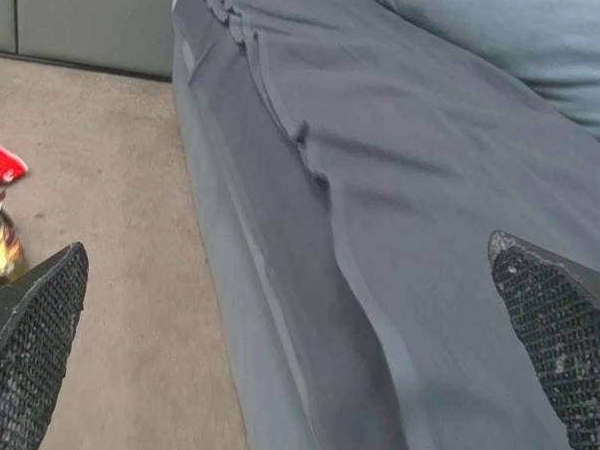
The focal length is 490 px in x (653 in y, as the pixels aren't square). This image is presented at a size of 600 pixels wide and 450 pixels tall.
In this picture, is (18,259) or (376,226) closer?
(376,226)

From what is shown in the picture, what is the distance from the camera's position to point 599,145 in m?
0.598

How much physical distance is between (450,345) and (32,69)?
114.4 centimetres

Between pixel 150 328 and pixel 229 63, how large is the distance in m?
0.296

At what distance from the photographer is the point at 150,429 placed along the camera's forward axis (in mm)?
539

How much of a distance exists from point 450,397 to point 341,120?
8.72 inches

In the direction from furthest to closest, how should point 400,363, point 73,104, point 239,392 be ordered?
point 73,104 > point 239,392 > point 400,363

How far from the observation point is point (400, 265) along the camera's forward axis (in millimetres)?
288

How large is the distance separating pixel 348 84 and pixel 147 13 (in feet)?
2.865

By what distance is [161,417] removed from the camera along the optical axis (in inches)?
21.80

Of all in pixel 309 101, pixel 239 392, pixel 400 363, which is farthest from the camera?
pixel 239 392

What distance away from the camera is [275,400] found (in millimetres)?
439

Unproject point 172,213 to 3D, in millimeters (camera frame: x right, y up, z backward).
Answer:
(-230, 16, -853)

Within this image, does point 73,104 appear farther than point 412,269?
Yes

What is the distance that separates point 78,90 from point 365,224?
975 millimetres

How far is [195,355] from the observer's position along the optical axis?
2.089 feet

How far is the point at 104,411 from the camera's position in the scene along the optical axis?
1.757ft

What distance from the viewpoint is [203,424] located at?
566 millimetres

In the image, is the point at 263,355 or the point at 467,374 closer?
the point at 467,374

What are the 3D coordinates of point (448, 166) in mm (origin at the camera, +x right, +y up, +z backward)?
(119, 36, -410)

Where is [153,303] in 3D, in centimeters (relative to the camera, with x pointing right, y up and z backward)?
(-21.2, -8.5, -68.2)

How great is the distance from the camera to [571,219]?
16.13 inches

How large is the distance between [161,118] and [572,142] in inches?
32.20
